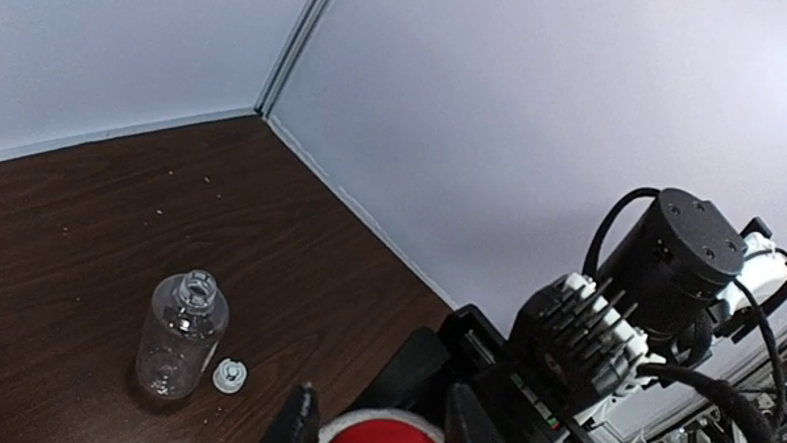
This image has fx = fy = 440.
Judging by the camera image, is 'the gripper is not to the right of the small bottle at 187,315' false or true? false
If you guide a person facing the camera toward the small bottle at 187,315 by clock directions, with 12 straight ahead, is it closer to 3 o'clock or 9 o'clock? 3 o'clock
